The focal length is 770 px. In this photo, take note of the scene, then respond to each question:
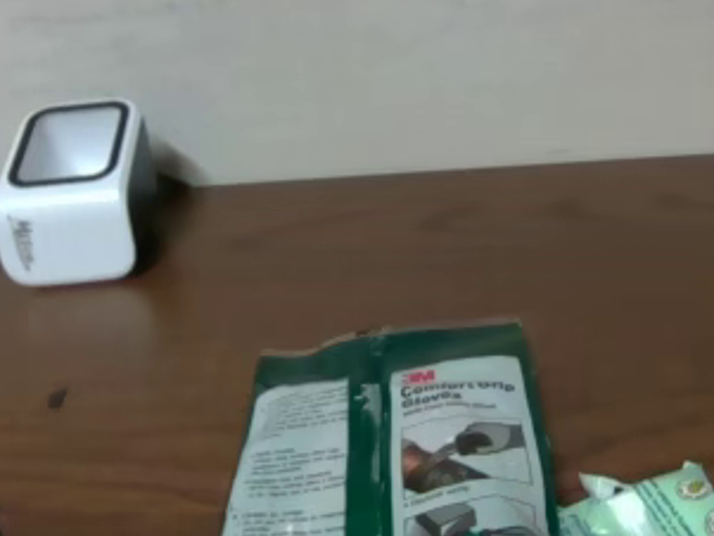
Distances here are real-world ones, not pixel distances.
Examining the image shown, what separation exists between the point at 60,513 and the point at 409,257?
0.853 feet

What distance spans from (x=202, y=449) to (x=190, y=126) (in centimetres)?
32.2

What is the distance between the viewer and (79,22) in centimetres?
57.3

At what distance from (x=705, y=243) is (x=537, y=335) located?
0.151 m

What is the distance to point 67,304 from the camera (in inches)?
19.46

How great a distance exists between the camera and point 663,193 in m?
0.547

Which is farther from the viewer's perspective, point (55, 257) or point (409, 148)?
point (409, 148)

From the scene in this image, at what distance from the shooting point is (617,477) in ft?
1.051

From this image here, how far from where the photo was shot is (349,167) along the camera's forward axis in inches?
24.40

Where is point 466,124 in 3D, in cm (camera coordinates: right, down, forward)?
(8.5, -11.1, 59.6)

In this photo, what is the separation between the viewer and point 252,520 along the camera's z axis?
30.9 cm

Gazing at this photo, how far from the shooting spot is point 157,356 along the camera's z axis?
0.433 m

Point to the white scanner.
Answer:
[69,190]

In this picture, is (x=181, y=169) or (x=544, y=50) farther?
(x=181, y=169)

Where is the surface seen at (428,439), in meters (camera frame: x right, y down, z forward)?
(0.030, 0.071, 0.317)

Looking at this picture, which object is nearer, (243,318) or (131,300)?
(243,318)

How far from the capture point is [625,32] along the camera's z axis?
0.552 metres

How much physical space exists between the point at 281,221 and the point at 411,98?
0.450 ft
